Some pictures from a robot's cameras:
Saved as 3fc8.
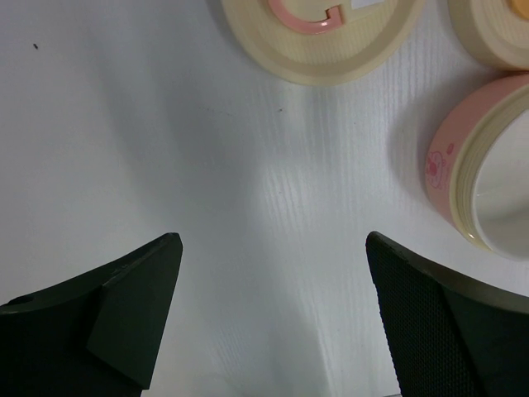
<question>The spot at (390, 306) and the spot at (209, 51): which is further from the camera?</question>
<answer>The spot at (209, 51)</answer>
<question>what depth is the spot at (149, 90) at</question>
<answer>~20.3cm</answer>
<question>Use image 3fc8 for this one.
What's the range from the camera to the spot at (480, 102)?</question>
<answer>~19.1cm</answer>
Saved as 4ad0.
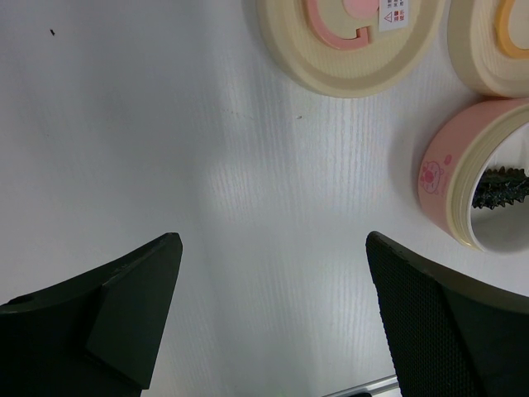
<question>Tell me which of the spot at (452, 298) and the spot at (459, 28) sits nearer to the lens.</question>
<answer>The spot at (452, 298)</answer>
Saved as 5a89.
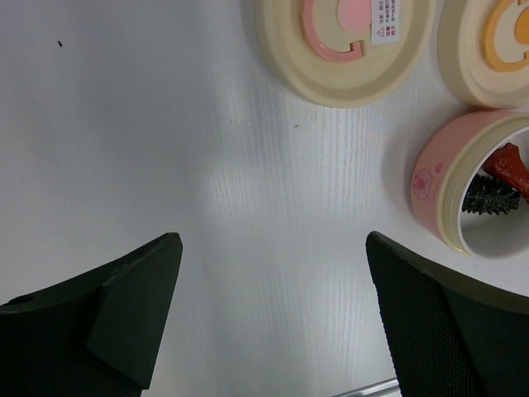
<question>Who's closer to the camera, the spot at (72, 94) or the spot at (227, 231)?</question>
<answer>The spot at (72, 94)</answer>
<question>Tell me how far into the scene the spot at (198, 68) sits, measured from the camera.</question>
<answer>~20.3cm</answer>
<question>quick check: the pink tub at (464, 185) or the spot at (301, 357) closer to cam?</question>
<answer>The pink tub at (464, 185)</answer>
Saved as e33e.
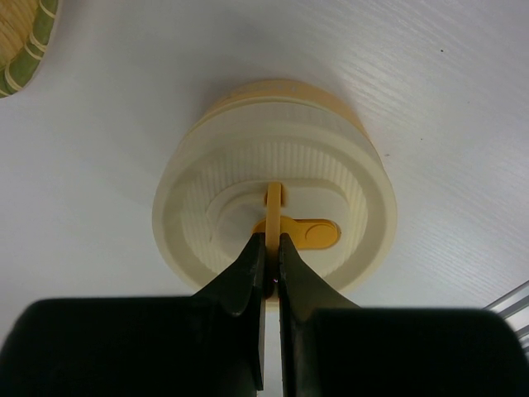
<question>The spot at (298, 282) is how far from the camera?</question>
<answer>~8.8cm</answer>
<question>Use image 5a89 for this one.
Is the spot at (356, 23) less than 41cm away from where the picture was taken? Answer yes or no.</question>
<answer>Yes</answer>
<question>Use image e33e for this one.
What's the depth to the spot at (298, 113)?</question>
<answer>~12.9cm</answer>
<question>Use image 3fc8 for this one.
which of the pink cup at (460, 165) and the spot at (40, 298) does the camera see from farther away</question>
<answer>The pink cup at (460, 165)</answer>
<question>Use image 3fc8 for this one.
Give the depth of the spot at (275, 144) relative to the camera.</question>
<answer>~22.1cm</answer>
